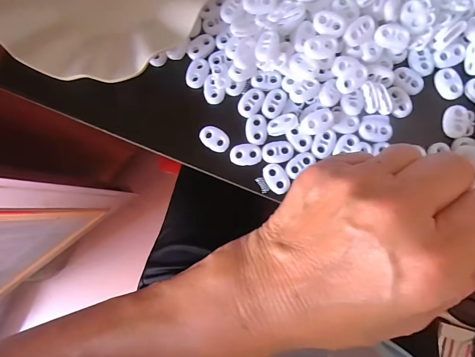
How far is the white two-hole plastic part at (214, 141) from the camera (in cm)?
22.9
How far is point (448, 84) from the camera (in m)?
0.221
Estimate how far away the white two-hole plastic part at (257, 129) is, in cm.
22.9
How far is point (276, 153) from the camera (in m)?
0.223
